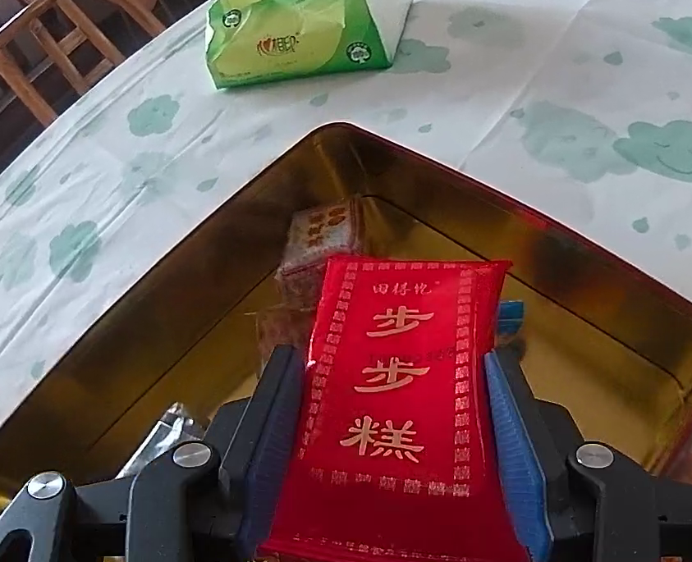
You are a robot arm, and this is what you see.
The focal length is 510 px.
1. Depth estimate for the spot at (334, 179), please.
22.1 cm.
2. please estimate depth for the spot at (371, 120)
27.6 cm.
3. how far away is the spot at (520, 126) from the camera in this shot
23.9 cm.
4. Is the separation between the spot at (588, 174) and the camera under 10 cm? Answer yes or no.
No.
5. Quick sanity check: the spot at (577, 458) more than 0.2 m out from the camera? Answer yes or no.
No.
